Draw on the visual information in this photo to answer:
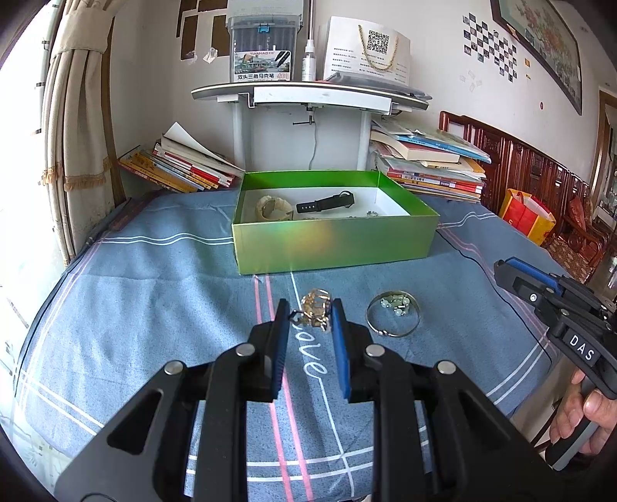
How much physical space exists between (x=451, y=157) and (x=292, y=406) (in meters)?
0.595

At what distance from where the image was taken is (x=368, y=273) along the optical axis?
0.304 metres

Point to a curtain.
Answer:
[73, 127]

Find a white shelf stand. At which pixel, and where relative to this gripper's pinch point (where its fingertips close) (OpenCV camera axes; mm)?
(309, 96), offset (2, -281, 209)

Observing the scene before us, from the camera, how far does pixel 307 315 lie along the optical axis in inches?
4.66

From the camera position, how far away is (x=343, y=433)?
0.459 ft

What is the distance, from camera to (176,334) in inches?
8.14

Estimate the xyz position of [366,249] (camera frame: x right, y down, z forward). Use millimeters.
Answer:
(76, 6, 302)

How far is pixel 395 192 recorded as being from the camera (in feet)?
1.350

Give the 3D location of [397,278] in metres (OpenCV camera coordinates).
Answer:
(0.118, 0.045, 0.296)

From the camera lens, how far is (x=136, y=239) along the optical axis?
1.136ft

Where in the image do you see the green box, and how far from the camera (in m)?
(335, 239), 0.283 m

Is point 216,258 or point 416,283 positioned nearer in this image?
point 416,283

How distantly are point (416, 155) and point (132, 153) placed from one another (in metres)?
0.691

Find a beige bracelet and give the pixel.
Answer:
(272, 209)

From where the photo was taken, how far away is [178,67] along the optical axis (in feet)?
1.458

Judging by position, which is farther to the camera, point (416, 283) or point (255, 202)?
point (255, 202)

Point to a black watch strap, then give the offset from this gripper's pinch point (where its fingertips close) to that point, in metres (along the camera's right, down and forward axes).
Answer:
(326, 202), offset (0.034, -0.113, 0.306)

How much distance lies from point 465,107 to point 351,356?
3.275 ft

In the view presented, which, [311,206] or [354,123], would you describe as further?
[354,123]

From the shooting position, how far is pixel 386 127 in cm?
49.0

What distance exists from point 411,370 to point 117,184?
2.026 feet
